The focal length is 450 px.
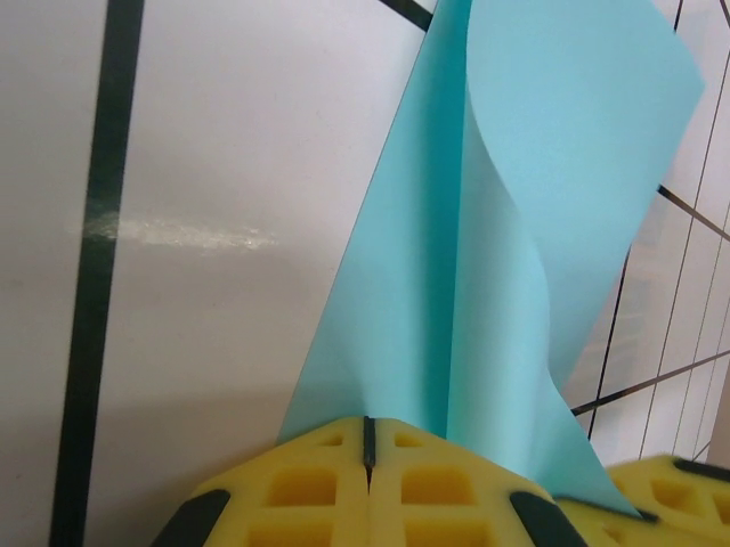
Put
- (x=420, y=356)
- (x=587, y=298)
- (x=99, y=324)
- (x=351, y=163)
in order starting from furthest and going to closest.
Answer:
(x=587, y=298)
(x=420, y=356)
(x=351, y=163)
(x=99, y=324)

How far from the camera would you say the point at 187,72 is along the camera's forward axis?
6.0 centimetres

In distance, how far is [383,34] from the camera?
0.268 ft

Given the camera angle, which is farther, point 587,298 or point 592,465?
point 587,298

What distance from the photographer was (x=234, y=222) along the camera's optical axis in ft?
0.224

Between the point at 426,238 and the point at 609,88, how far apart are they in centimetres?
10.3

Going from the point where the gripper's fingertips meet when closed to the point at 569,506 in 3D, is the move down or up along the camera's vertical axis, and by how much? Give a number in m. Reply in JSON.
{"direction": "down", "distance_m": 0.022}

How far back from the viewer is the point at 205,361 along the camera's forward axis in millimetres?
69

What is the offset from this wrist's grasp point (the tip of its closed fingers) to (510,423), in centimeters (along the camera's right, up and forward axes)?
(3.1, 0.1, 0.6)

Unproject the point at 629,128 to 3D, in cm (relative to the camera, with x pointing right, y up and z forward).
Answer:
(10.1, 5.6, 17.0)

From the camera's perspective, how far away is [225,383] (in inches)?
2.84

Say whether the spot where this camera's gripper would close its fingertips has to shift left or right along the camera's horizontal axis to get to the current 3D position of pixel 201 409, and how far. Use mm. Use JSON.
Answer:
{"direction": "left", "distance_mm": 27}

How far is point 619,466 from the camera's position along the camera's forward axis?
12.0cm

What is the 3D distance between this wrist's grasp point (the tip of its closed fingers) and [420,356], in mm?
22

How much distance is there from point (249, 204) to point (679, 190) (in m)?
0.244

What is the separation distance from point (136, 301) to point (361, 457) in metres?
0.042

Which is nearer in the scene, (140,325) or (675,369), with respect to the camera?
(140,325)

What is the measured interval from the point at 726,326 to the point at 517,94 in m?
0.435

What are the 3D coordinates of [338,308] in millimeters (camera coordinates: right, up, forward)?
(-5, -6, 86)

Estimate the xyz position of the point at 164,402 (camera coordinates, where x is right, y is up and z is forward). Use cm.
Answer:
(-2.9, -1.9, 6.6)

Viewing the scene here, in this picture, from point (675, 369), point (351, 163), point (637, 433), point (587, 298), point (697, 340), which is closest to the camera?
point (351, 163)

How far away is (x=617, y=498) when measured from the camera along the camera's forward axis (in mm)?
107

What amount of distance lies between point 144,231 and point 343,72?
0.043m

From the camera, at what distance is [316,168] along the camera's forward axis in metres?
0.077

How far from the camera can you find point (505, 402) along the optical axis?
9.9 cm

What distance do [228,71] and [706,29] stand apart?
0.823 feet

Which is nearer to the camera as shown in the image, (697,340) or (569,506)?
(569,506)
